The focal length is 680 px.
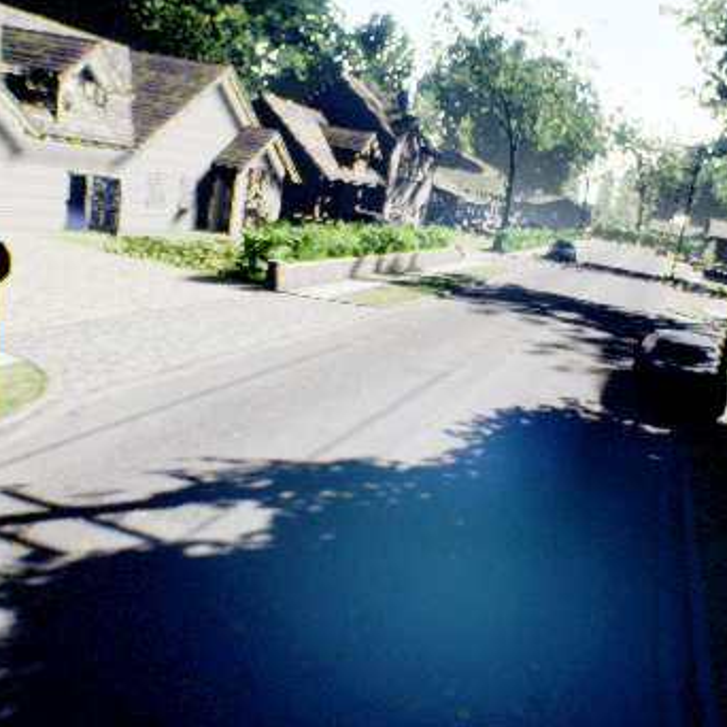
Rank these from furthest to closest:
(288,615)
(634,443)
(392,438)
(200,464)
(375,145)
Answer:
(375,145)
(634,443)
(392,438)
(200,464)
(288,615)

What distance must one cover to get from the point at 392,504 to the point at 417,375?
6.30 metres

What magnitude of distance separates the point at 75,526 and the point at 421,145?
5289 cm

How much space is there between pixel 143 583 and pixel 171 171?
90.2ft

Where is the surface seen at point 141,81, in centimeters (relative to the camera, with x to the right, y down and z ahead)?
(-974, -1281, 3239)

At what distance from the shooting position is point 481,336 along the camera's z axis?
65.4ft

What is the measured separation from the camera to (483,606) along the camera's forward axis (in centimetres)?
706

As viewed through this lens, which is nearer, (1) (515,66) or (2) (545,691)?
(2) (545,691)

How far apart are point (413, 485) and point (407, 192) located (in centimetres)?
5034

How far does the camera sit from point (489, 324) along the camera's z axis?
22.2m

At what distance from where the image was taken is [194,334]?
15.6 m

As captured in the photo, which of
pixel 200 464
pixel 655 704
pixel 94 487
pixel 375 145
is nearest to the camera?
pixel 655 704

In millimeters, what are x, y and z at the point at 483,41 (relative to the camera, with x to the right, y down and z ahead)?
(10692, -28566, 57711)

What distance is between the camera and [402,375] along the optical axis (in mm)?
14891

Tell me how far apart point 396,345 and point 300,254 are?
8.34m

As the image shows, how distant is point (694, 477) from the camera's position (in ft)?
35.6

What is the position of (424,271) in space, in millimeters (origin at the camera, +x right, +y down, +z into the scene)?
(3039, -4464, 32413)

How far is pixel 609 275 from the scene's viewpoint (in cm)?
4821

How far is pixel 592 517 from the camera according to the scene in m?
9.27

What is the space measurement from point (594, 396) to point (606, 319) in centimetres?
1272

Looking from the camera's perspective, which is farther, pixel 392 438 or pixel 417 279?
pixel 417 279

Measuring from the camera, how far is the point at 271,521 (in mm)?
8318

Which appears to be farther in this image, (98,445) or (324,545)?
(98,445)
